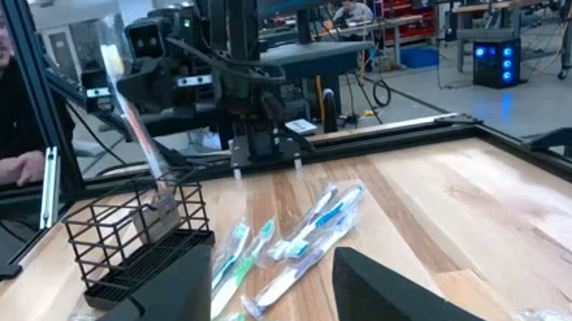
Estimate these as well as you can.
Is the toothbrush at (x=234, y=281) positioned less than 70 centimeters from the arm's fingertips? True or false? True
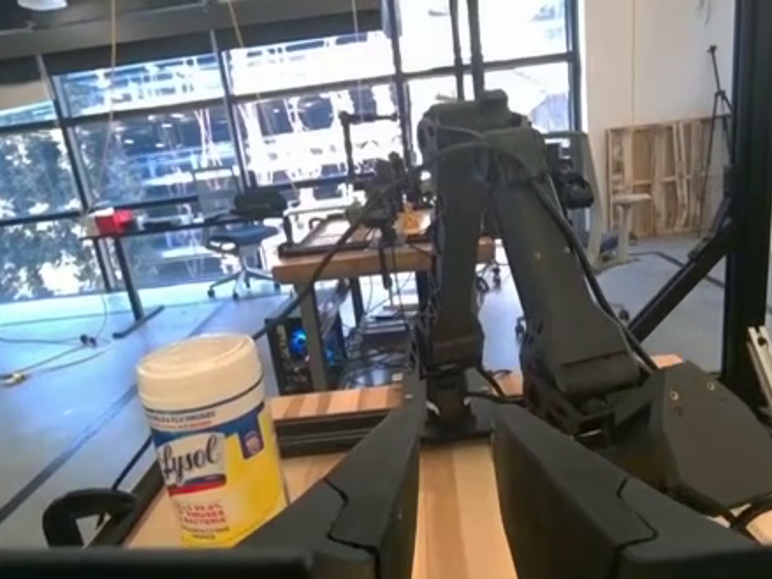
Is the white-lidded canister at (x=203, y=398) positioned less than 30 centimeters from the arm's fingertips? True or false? False
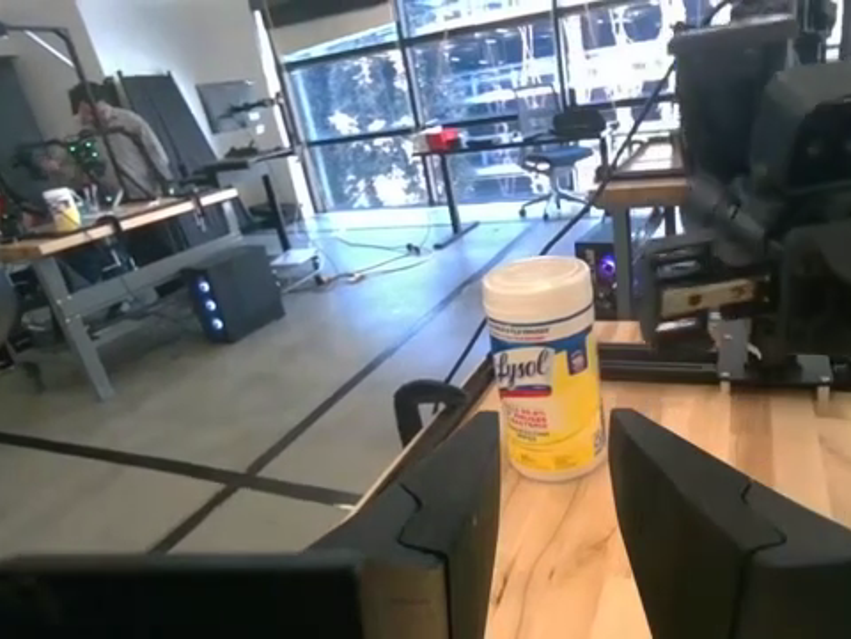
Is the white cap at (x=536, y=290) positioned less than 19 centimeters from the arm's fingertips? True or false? False
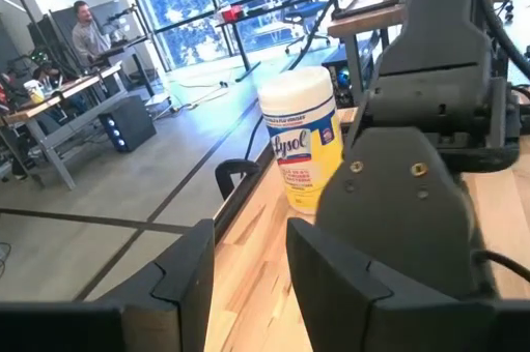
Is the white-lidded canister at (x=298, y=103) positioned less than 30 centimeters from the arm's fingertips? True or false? False
